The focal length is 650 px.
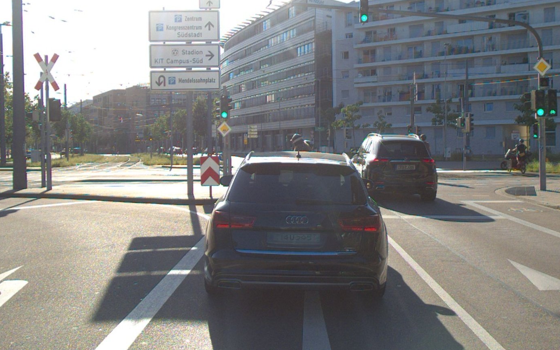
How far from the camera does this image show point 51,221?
1426cm

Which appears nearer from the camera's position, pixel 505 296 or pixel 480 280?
pixel 505 296

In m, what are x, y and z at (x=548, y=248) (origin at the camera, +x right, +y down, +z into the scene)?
(4.11, 1.07, 9.86)

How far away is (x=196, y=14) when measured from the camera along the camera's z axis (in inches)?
727

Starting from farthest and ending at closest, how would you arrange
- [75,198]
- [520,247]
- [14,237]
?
[75,198]
[14,237]
[520,247]

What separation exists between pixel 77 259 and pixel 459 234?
6.23m

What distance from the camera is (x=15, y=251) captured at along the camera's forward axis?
1033cm

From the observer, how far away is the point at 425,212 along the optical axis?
48.6 feet

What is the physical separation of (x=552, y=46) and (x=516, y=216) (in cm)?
7113

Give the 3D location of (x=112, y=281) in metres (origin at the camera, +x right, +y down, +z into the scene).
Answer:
(-1.91, 1.16, 7.66)

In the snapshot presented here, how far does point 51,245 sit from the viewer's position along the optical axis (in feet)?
35.1

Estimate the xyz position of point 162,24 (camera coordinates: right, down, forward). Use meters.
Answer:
(-3.33, -4.06, 18.50)

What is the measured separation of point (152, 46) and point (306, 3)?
16.6 feet

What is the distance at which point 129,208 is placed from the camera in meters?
16.3

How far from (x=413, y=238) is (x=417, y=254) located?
1650 millimetres

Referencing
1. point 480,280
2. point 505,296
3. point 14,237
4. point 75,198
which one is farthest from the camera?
point 75,198

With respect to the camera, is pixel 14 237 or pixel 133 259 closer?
pixel 133 259

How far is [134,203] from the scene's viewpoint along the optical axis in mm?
18034

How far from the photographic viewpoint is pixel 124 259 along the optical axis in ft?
29.9

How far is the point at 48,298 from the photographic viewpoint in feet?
23.0

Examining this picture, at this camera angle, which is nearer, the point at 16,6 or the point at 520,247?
the point at 520,247

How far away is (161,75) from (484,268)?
41.0ft

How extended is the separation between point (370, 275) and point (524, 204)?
12.0m
